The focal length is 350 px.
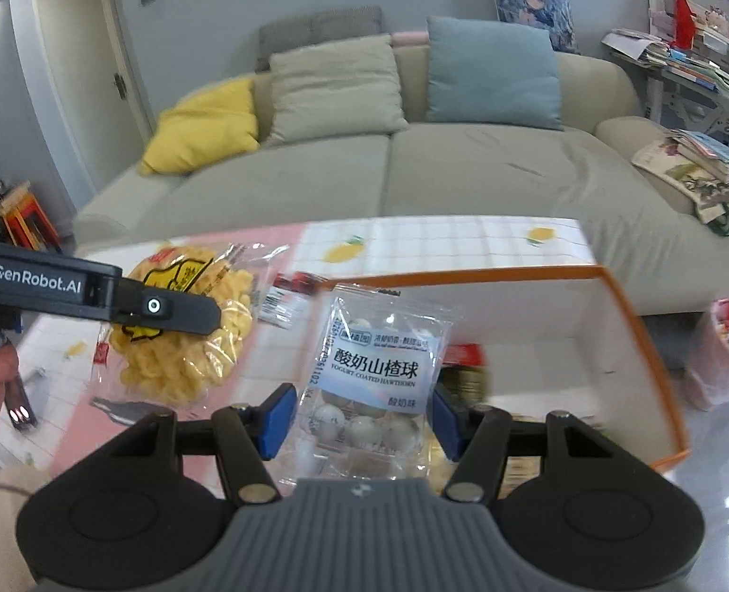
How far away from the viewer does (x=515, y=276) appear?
311 millimetres

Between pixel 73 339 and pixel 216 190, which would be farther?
pixel 216 190

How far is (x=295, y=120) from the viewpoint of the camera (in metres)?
0.961

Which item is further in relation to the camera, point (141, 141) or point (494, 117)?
point (141, 141)

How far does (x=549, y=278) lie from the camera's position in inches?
12.17

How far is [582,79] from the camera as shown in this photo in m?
0.889

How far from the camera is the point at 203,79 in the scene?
4.092ft

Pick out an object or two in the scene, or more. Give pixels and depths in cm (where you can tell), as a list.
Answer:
- beige sofa (415, 177): 72.5 cm
- open orange box (642, 329): 23.5 cm
- waffle bag (179, 338)

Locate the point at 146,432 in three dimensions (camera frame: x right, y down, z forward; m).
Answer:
(-0.053, 0.032, 0.069)

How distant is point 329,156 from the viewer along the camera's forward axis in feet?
2.828

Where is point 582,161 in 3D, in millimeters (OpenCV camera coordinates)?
(506, -318, 673)

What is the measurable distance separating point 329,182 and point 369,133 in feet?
1.024

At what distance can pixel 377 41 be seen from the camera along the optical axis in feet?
3.130

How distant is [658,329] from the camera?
75.9cm

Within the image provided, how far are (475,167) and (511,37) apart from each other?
0.590 meters

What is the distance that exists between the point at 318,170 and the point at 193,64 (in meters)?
1.060

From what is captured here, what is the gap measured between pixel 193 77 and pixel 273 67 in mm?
545

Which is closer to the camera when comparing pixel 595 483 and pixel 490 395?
pixel 595 483
